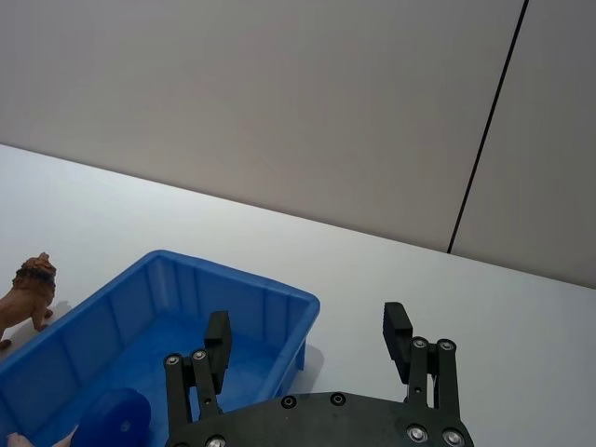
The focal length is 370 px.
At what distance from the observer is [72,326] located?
0.278m

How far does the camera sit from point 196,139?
1.950 ft

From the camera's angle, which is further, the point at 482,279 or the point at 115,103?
the point at 115,103

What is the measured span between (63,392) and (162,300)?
11.5 centimetres

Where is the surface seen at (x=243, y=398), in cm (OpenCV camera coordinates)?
(-4.4, 14.4, 30.1)

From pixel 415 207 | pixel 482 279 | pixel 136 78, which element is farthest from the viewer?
pixel 136 78

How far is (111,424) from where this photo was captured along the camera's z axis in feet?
0.764

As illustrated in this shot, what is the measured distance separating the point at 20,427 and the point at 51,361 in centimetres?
4.4

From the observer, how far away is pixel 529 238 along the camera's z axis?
1.527 feet

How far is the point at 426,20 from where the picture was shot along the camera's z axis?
0.407m

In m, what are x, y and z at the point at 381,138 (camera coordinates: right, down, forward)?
(0.111, -0.113, 0.483)

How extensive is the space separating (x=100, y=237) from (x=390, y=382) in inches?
16.30

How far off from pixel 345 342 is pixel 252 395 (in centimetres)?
10.7

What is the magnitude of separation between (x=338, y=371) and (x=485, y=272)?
0.263m

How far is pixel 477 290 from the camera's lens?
44.5 centimetres

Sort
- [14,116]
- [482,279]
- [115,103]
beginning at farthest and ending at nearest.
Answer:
[14,116] → [115,103] → [482,279]

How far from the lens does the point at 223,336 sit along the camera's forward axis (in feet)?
0.495

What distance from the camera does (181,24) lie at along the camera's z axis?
1.694 ft

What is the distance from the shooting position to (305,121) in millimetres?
512

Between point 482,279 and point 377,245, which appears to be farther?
point 377,245

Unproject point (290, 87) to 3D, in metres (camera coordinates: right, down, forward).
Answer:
(-0.009, -0.186, 0.499)

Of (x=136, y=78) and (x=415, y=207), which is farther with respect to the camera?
(x=136, y=78)

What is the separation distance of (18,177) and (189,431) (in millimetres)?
737
